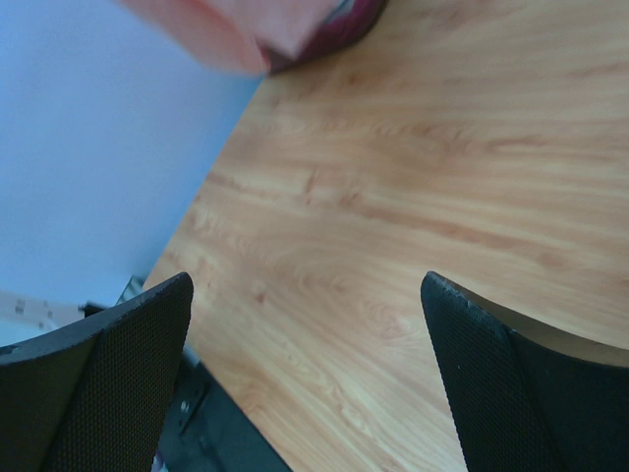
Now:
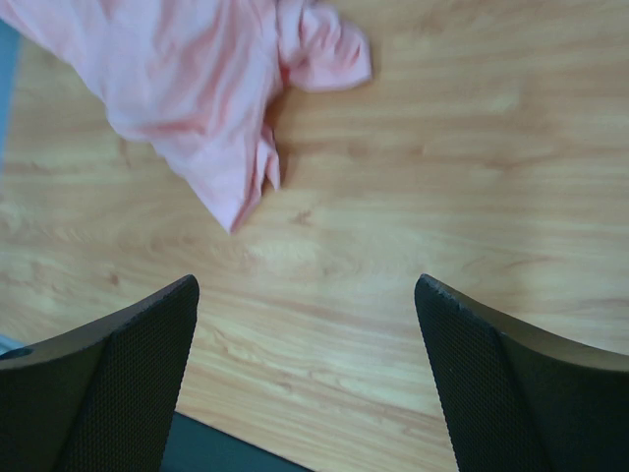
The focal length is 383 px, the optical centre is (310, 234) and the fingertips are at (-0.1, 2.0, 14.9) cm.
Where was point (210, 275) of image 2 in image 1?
[349, 329]
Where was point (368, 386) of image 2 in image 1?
out of view
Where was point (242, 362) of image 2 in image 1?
[353, 428]
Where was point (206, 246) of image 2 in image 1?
[356, 299]
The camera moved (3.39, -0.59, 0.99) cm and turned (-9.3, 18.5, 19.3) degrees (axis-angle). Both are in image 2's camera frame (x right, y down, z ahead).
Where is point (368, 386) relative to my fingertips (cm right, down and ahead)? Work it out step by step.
In image 1: out of view, so can't triangulate
Depth by eye ≈ 29.0 cm
Right of the camera ≈ 4.4 cm
Down from the camera ≈ 11.7 cm
Offset = (right, down, depth) − fingertips = (4.4, 11.7, 29.0) − (-0.1, 2.0, 14.9) = (4.5, 9.7, 14.1) cm
Between the fingers? no
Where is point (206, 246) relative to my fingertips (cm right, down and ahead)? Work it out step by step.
In image 1: (356, 299)
Lens distortion: small
Without the rotation = (356, 299) rotated by (9.3, -18.5, -19.3) degrees = (242, 239)
Disparity in x = 242 − 206 = 36 px
Pixels from centre = 242 − 310 = -68 px
Depth = (focal length × move right − pixels from centre × move ahead) ÷ disparity = (383 × 3.39 − (-68) × 0.99) ÷ 36 = (1298.37 − (-67.32)) ÷ 36 = 1365.69 ÷ 36 = 37.9 cm
Right of the camera = (x − centre x) × depth ÷ focal length = (206 − 310) × 37.9 ÷ 383 = -10.3 cm
Down from the camera = (y − centre y) × depth ÷ focal length = (246 − 234) × 37.9 ÷ 383 = 1.2 cm
Offset = (right, down, depth) − fingertips = (-10.3, 1.2, 37.9) − (-0.1, 2.0, 14.9) = (-10.2, -0.8, 23.0) cm
Between the fingers? no
